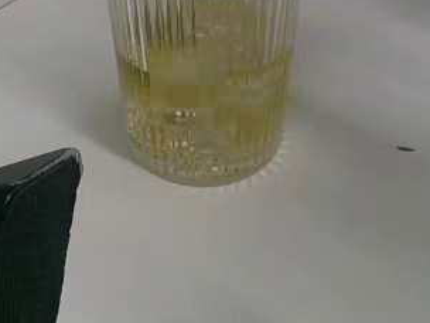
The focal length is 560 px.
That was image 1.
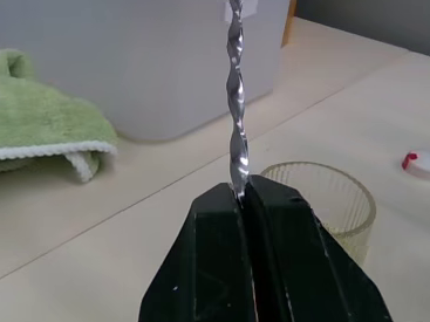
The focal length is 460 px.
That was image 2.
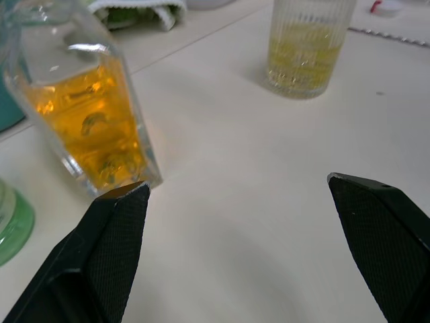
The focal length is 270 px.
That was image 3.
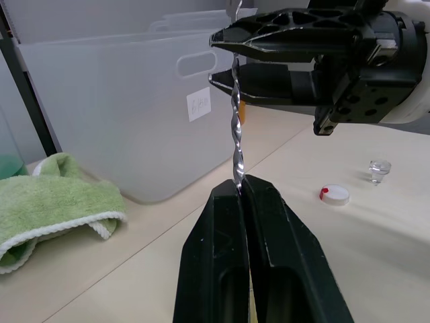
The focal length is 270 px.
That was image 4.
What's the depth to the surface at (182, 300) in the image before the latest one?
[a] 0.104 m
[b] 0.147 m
b
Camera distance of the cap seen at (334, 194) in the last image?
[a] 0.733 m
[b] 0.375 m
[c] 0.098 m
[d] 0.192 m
b
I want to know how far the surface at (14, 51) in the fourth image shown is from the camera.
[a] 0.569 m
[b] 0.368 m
a
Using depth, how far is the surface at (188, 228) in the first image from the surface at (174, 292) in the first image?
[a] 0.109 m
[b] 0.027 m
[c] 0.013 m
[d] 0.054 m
b
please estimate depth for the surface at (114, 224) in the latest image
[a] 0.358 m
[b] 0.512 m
a
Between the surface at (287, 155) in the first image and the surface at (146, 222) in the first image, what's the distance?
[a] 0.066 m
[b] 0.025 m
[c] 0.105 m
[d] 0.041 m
a
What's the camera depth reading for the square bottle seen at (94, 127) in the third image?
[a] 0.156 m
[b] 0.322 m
a
